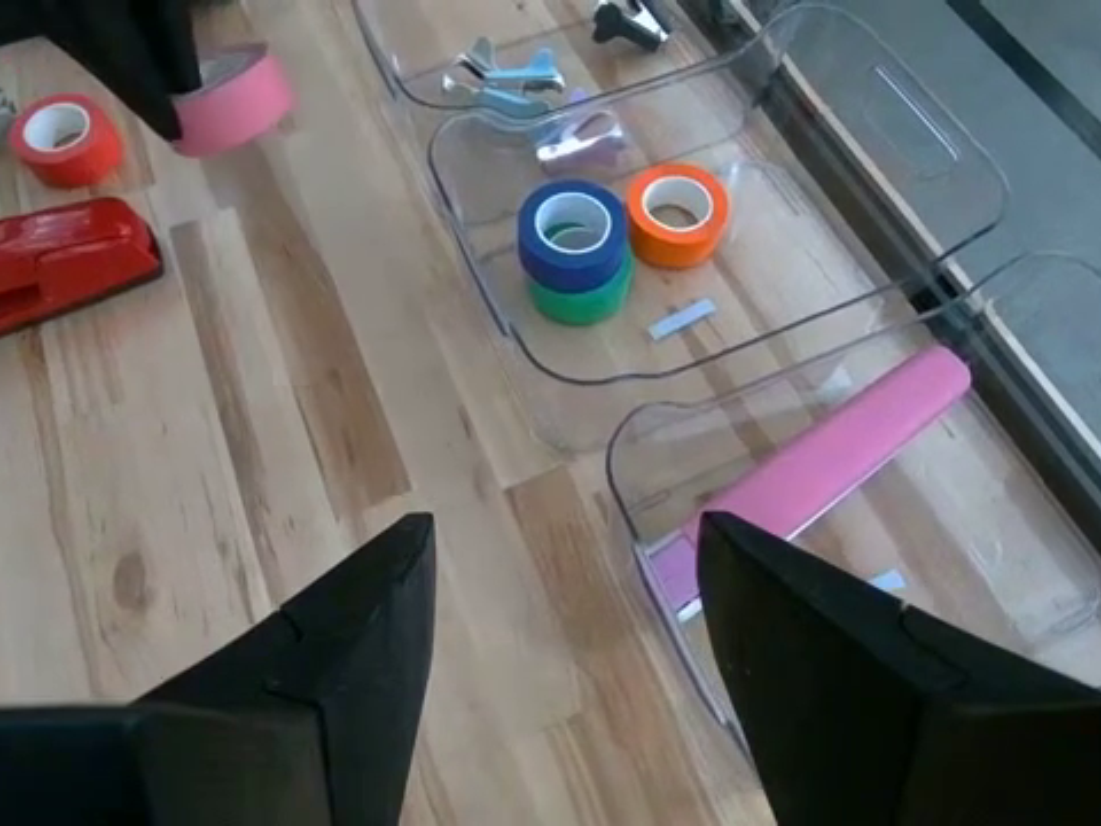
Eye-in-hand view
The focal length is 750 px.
Along the camera's viewing axis, the blue roll is 40.7 cm out.
The true width of the blue roll is 6.1 cm.
